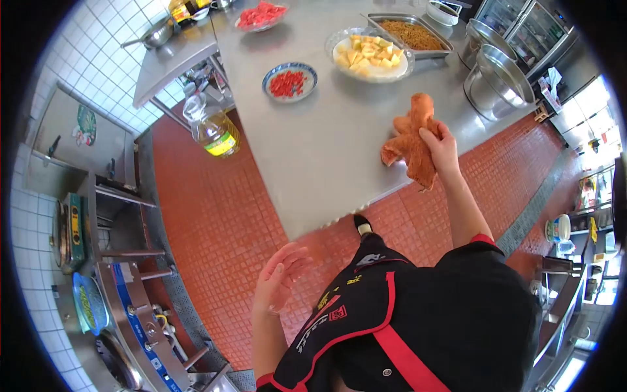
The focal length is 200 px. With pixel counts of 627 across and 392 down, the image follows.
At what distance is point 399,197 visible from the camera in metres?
1.30

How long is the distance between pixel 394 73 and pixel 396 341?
2.180ft

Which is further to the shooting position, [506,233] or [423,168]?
[506,233]

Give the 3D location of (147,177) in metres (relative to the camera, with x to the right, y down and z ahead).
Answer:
(-1.699, -0.269, 1.473)

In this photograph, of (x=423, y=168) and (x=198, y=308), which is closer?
(x=423, y=168)

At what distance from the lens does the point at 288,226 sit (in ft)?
1.70

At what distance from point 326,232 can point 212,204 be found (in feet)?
2.84

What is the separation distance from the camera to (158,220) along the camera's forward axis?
1.40 m

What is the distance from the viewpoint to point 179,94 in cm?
187.6

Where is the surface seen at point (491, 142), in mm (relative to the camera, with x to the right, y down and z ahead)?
(1704, -610, 1352)

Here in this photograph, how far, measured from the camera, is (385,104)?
23.70 inches

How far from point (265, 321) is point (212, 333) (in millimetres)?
1464

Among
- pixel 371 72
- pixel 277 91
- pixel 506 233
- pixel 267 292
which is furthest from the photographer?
pixel 506 233

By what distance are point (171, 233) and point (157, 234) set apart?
0.18 meters

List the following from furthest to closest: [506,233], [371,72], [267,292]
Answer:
[506,233] > [371,72] > [267,292]

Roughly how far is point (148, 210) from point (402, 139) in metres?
2.01

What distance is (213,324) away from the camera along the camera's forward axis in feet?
4.12

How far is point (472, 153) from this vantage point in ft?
4.27

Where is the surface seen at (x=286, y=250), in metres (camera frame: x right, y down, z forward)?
(-0.059, 0.086, 0.371)

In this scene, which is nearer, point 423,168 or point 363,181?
point 423,168

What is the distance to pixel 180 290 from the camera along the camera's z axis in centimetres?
129.8

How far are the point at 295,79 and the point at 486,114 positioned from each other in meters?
0.76

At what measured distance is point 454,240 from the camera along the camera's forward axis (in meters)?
0.34
